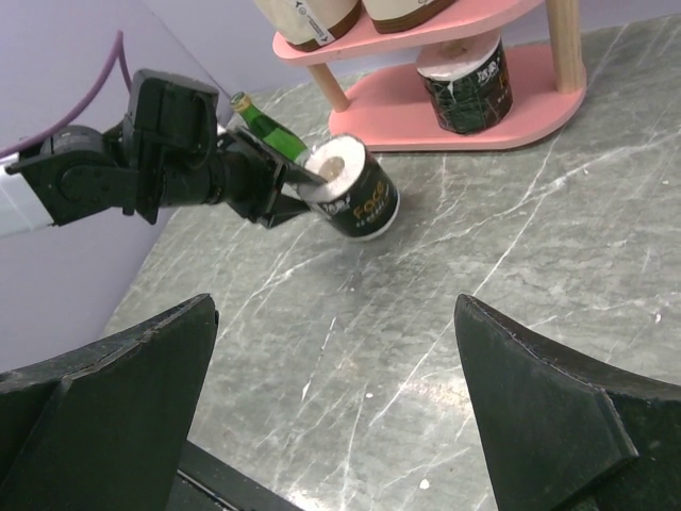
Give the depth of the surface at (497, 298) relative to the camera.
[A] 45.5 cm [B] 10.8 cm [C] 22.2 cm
A
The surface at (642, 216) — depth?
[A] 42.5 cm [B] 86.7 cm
A
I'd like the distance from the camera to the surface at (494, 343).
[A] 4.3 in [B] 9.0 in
A
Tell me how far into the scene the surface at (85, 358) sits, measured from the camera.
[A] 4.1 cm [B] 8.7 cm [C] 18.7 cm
B
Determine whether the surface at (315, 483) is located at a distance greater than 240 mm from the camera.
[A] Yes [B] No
A
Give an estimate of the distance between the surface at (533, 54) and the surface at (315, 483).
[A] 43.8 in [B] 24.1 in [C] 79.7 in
B
